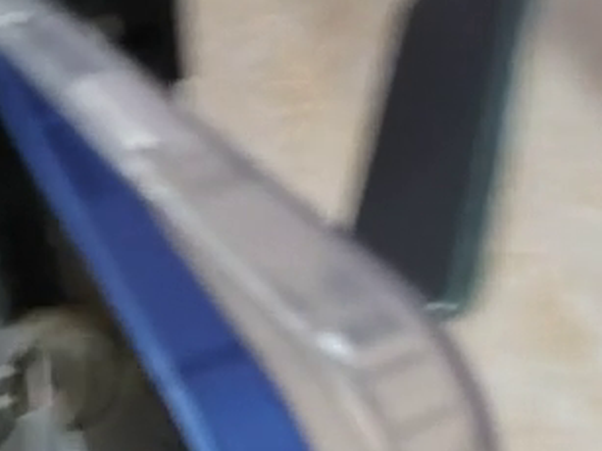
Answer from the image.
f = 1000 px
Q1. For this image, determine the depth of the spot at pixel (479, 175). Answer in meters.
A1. Roughly 0.336 m.

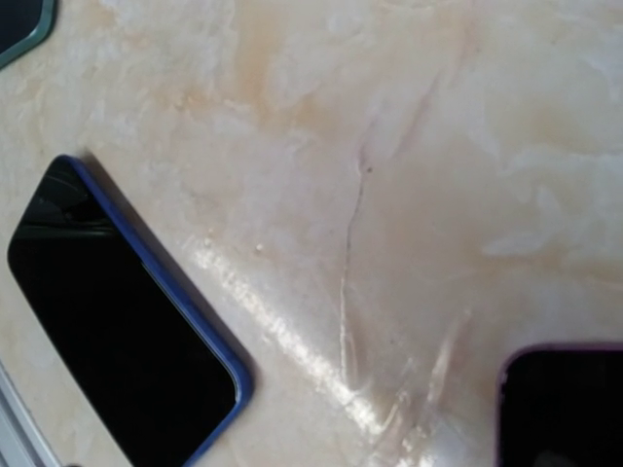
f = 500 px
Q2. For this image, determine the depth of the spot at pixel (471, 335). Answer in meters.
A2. Roughly 0.143 m.

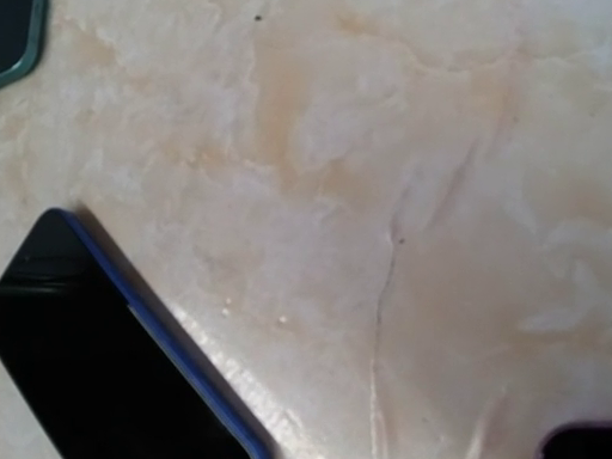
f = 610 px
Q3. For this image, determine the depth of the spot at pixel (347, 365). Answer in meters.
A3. Roughly 0.191 m.

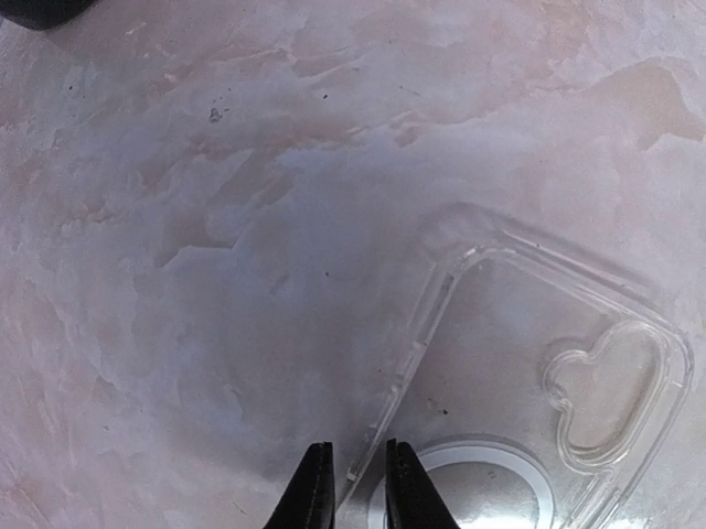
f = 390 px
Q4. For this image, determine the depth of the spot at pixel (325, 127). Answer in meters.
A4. Roughly 0.103 m.

